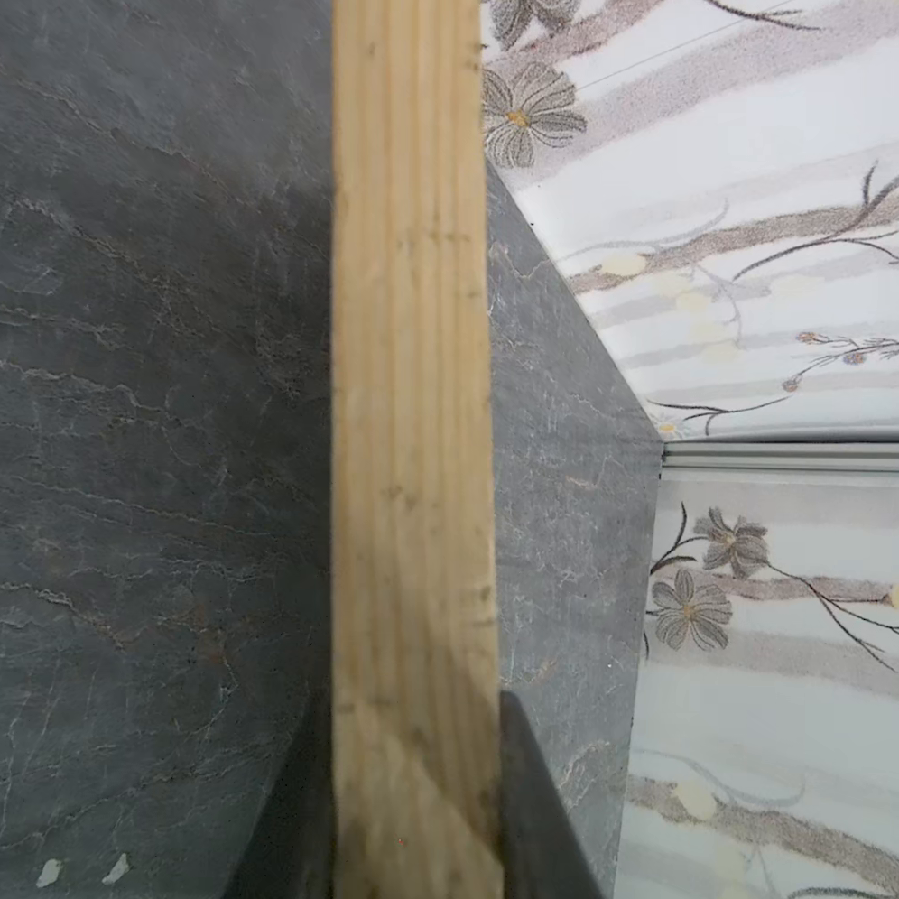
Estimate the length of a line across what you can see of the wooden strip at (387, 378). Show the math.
Physical span ≈ 1.9 cm
Edge pixels: (333, 379), (489, 378)
Span in the image = √((489 − 333)² + (379 − 378)²) = 156 px
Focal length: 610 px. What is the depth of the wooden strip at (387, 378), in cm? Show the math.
Depth = focal length × physical span / span in the image = 610 × 1.9 / 156 = 7.4 cm
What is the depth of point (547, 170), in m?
0.576
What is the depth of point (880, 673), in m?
0.690
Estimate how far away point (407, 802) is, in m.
0.068
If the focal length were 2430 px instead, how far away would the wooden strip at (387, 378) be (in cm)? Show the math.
Depth = focal length × physical span / span in the image = 2430 × 1.9 / 156 = 29.6 cm
